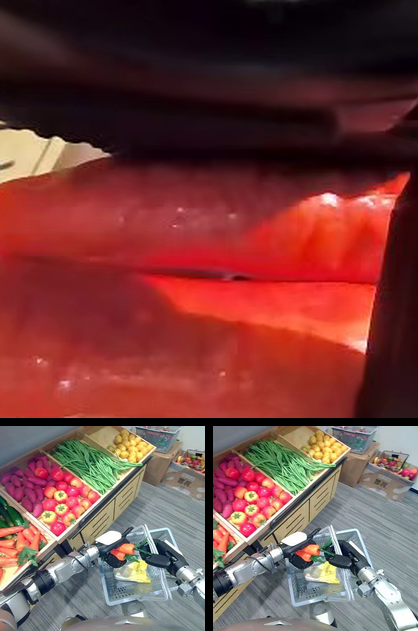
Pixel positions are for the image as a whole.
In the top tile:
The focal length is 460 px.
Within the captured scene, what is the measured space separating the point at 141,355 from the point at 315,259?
3.8cm

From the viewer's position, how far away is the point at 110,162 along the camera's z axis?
9.6 centimetres

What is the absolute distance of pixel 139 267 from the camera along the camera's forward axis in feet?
0.303

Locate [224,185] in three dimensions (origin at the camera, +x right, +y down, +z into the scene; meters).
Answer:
(0.003, -0.004, 0.086)

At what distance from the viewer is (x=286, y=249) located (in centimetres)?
8.4

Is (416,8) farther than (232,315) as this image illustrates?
No

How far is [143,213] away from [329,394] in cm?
4.9

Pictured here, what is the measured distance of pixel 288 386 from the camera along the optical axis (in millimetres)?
84

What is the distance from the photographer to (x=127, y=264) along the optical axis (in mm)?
93

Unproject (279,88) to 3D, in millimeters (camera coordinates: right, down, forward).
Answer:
(8, -14, 55)

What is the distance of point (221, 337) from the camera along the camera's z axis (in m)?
0.087

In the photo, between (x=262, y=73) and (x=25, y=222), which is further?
(x=25, y=222)

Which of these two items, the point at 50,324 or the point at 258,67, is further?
the point at 50,324

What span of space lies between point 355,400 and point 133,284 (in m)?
0.048

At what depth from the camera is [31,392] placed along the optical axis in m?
0.095

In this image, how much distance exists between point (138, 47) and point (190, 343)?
0.055 meters

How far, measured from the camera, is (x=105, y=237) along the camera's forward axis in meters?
0.093
